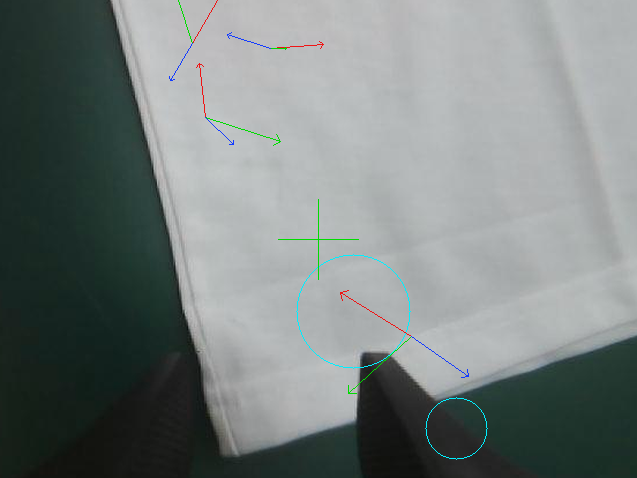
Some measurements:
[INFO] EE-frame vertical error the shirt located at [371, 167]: Up: 2.6 cm
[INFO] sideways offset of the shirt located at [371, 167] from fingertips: Right: 3.3 cm
